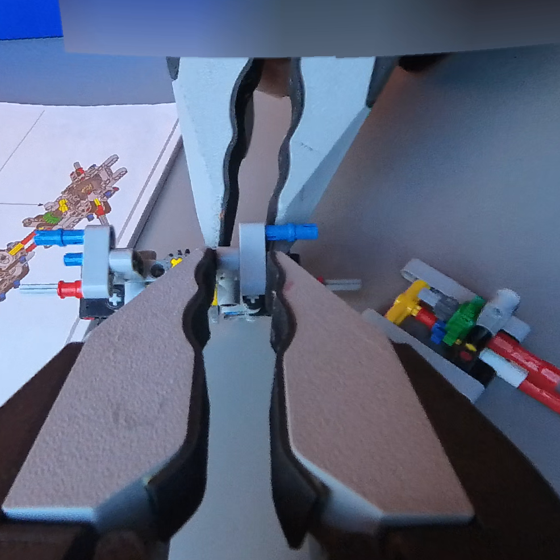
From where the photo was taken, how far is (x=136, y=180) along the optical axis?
0.283 m

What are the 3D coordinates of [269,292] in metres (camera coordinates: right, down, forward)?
(-0.004, 0.004, 0.131)

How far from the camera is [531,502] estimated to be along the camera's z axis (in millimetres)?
67

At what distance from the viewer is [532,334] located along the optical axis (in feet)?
0.658

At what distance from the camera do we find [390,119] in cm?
29.4

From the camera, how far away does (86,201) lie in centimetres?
27.6

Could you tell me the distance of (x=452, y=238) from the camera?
0.770ft

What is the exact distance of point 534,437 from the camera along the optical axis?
0.176 metres

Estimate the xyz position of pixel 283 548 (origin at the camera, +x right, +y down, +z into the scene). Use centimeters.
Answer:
(0.0, 9.6, 16.0)

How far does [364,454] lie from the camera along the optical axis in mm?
72

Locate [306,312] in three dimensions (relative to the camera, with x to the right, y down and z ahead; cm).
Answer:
(0.5, 0.8, 10.5)

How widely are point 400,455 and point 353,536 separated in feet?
0.054

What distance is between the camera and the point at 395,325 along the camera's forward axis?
7.80 inches
